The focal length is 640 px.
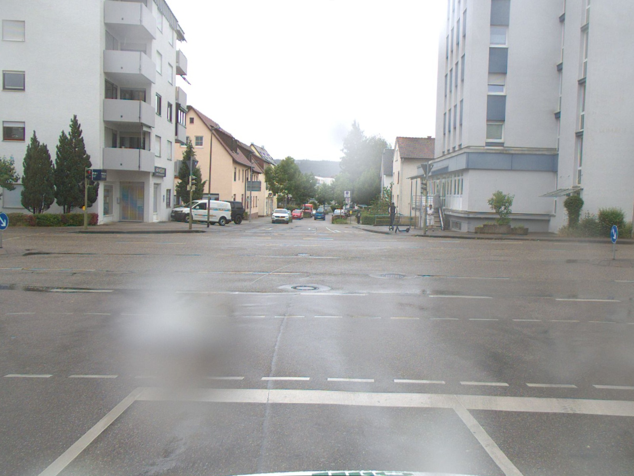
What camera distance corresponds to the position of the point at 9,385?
21.2 feet

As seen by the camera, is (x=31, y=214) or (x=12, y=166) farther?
(x=31, y=214)

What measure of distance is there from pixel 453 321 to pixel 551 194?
91.3 ft

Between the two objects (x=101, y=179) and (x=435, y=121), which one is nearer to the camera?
(x=101, y=179)

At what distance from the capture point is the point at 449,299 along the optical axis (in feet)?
46.4

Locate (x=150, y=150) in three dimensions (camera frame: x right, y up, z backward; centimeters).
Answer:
(-1091, 547, -4218)

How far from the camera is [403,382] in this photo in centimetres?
657

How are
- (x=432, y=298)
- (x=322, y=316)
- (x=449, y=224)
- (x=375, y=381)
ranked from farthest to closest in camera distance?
(x=449, y=224), (x=432, y=298), (x=322, y=316), (x=375, y=381)

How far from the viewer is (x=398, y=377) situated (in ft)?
22.9

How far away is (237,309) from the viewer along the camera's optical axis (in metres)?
12.7

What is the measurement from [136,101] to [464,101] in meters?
23.1

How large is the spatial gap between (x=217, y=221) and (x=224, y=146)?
64.3ft

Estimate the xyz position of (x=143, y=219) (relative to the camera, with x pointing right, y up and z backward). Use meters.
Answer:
(-11.48, 1.16, -42.52)

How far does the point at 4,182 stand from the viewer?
34313 millimetres

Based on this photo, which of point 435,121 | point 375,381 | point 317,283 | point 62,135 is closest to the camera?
point 375,381

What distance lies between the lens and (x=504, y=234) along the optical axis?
3509 centimetres

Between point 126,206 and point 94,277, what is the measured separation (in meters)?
25.9

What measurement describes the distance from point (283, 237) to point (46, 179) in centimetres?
1351

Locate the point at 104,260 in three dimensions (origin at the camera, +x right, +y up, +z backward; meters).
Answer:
(-7.06, -0.70, -21.39)

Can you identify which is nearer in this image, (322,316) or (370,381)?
(370,381)

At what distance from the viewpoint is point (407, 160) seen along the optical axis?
251ft

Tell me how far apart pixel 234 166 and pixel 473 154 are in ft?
117

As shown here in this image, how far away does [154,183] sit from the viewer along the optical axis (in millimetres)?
43298
